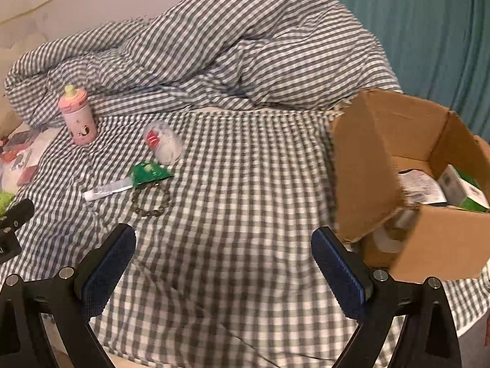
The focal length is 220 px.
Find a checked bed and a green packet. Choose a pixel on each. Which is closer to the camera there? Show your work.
Checked bed: pixel (242, 210), depth ≈ 34.7 cm
Green packet: pixel (148, 173), depth ≈ 38.8 cm
Depths: 34.7 < 38.8
Closer to the camera: checked bed
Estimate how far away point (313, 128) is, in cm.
47.7
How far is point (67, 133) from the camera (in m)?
0.553
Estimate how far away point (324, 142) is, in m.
0.459
